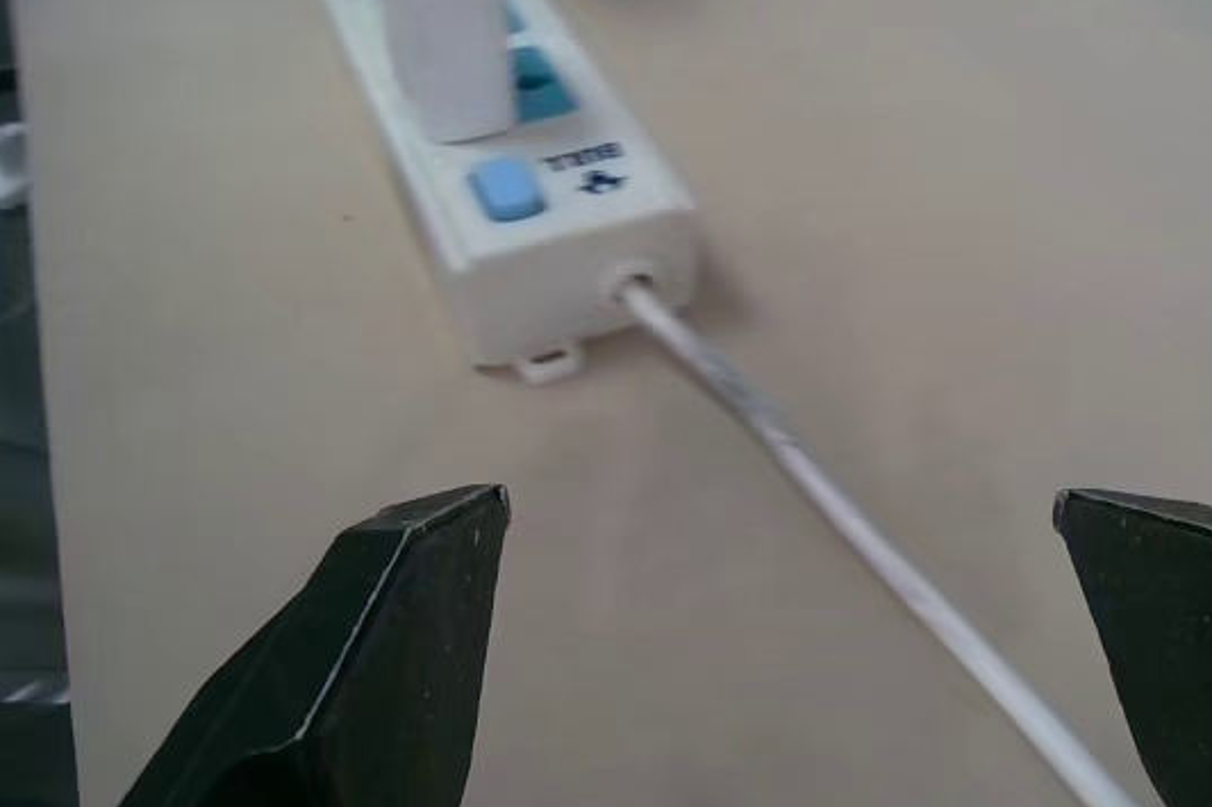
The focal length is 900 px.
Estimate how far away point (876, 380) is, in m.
0.227
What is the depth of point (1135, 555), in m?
0.087
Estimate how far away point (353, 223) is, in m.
0.246
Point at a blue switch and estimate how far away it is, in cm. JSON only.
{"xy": [505, 189], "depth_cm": 19.6}
